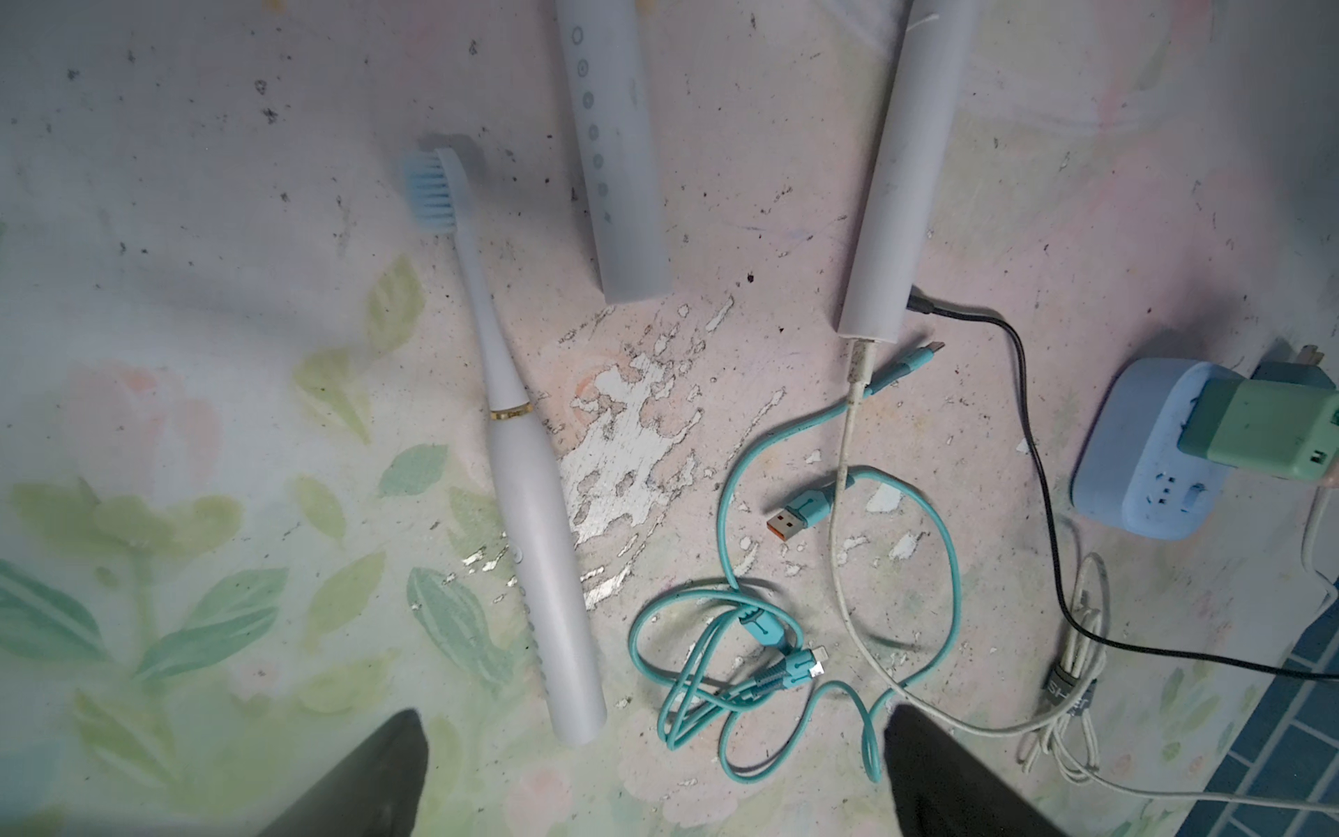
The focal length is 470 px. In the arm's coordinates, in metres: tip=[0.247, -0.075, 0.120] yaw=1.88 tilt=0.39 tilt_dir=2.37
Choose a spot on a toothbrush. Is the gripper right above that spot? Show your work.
Toothbrush: pixel (527, 483)
Where the gripper would land: (572, 522)
Gap right in the image ≈ -0.015 m
Gap up in the image ≈ 0.018 m
Image right, in the arm's axes = (cos(yaw), sin(yaw)) = (cos(1.88), sin(1.88)) = (-0.304, 0.953)
Image up, in the arm's axes = (-sin(yaw), cos(yaw)) = (-0.953, -0.304)
Move = gap right · image right + gap up · image up = -0.015 · (-0.304, 0.953) + 0.018 · (-0.953, -0.304) = (-0.013, -0.020) m
Target = tip + move = (0.247, -0.075) + (-0.013, -0.020) = (0.234, -0.095) m
Length of the move = √((-0.013)² + (-0.020)²) = 0.024 m
Lined up (within 0.02 m)? 0.024 ≥ 0.02, so no
